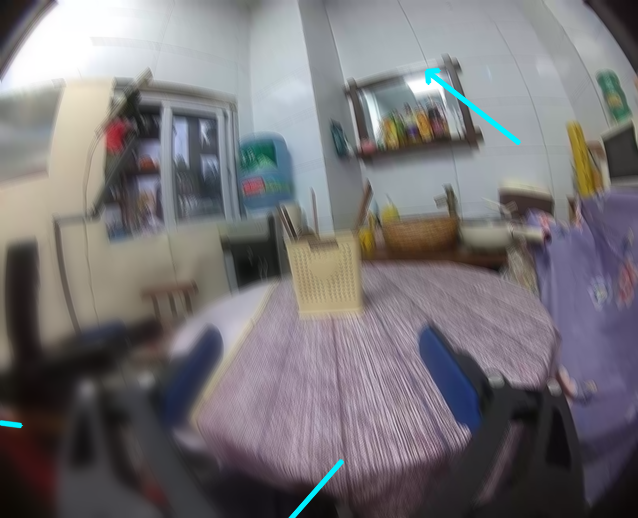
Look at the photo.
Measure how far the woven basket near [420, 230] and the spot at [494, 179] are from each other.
0.618m.

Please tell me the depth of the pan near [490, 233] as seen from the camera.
0.739m.

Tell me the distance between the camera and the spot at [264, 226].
1.069m.

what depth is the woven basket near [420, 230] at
0.938m.

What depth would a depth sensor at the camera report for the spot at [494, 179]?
1.025m.

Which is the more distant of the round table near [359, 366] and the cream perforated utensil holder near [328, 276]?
The cream perforated utensil holder.

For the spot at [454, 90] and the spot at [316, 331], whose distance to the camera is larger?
The spot at [454, 90].

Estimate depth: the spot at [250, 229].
1.124m.

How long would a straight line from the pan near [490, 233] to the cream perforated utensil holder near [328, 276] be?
0.681m.

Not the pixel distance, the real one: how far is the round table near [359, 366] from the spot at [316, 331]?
0.135m.

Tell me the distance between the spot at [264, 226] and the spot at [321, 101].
0.773m.

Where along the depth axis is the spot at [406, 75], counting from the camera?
1.103m.

